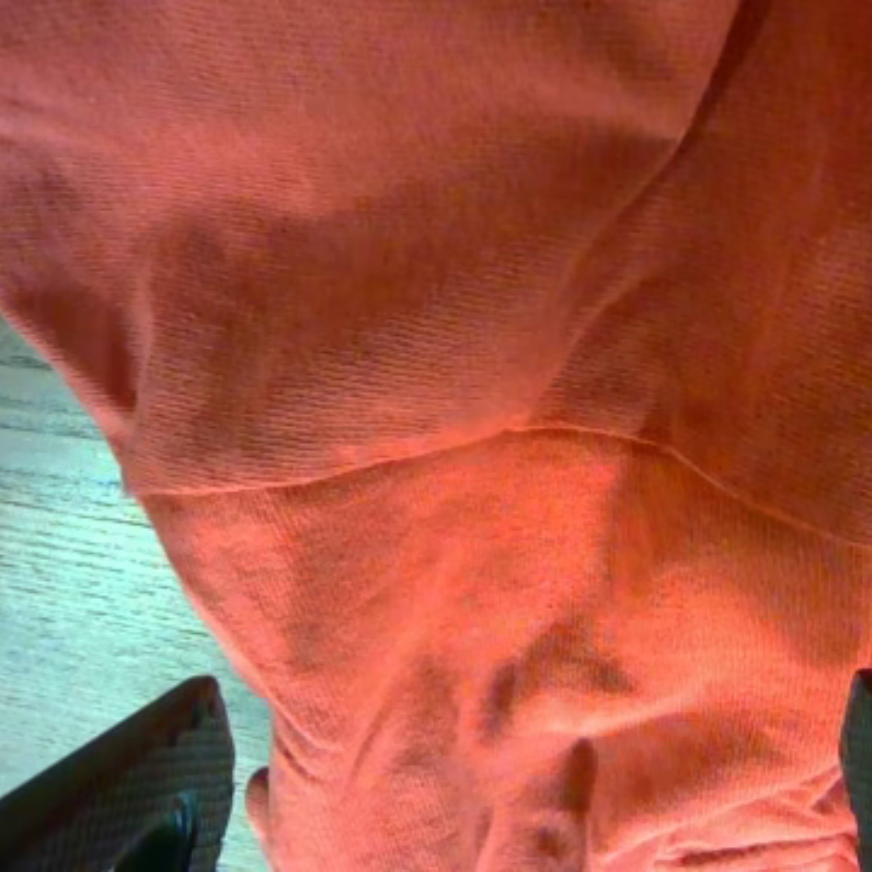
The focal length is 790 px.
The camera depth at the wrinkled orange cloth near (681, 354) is four inches.
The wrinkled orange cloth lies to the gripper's right.
